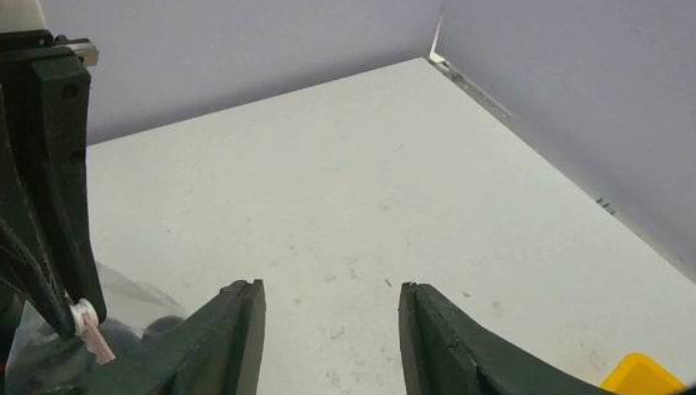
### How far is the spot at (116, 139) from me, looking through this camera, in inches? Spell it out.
Thirty inches.

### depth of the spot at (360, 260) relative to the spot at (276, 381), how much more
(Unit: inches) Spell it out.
Five inches.

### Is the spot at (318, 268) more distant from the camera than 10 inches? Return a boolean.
True

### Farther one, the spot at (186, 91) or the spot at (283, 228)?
The spot at (186, 91).

